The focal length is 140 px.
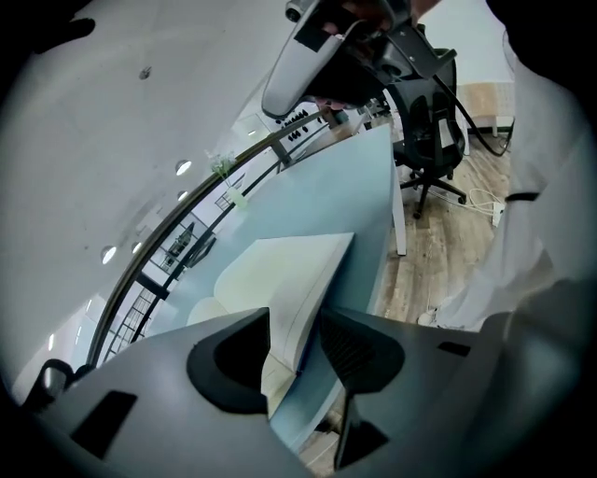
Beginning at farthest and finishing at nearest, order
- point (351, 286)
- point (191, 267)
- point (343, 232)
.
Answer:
point (191, 267) → point (343, 232) → point (351, 286)

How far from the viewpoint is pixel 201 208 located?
525.1 cm

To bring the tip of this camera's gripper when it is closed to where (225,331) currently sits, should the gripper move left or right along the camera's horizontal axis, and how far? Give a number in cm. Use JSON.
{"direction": "left", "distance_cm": 4.4}

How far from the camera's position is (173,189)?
403.9 centimetres

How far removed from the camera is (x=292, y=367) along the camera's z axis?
7.9cm

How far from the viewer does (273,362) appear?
9.3 centimetres

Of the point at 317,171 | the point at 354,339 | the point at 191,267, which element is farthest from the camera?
the point at 191,267

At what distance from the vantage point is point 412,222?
77.9 cm

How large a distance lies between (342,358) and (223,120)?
14.701ft

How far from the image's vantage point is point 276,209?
1.201 ft

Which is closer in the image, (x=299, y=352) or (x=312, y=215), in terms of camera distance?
(x=299, y=352)

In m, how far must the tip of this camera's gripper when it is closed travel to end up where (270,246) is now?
0.134

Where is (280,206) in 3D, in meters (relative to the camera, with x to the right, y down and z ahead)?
(-0.044, -0.082, 0.366)

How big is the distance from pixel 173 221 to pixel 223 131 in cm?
401.7

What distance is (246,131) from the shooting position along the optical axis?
3.283 m

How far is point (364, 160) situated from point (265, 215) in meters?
0.289

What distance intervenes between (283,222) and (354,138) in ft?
1.479

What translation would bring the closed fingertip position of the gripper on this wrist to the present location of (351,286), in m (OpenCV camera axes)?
(0.038, -0.012, 0.001)

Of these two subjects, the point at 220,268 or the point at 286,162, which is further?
the point at 286,162

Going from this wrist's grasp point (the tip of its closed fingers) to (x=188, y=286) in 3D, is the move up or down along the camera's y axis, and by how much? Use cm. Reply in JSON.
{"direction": "down", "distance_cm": 11.1}

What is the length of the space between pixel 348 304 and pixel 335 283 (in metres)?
0.025

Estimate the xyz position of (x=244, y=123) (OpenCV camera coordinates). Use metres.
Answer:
(-1.453, -3.181, 3.149)

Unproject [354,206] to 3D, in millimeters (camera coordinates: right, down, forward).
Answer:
(78, -42, 183)

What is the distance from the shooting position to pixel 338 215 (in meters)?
0.192

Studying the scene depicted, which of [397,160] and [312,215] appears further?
[397,160]

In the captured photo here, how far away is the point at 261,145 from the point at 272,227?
1014mm

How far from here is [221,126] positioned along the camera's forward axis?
2.882 metres
